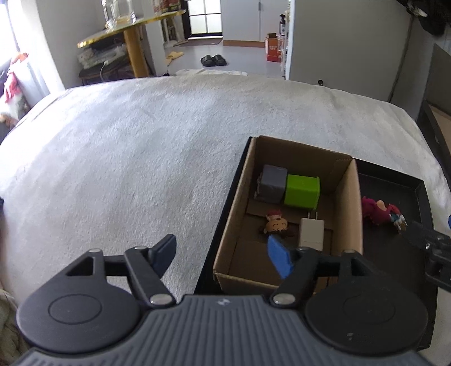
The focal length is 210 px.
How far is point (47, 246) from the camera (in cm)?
29.9
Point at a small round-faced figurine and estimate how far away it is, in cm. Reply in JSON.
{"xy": [276, 225], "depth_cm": 27.0}
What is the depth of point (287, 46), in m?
1.314
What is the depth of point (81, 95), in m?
0.714
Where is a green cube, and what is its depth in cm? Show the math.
Position in the image: (302, 191)
Edges: (300, 208), (304, 176)
Size in the image = sqrt((304 - 300)^2 + (208 - 176)^2) = 32 px
Actual size ≈ 4.6 cm
Distance from the camera = focal length * actual size / size in the image = 210 * 4.6 / 32 = 30.2 cm
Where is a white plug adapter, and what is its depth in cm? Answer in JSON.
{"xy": [311, 232], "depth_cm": 26.4}
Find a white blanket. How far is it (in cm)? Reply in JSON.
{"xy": [135, 158], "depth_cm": 41.6}
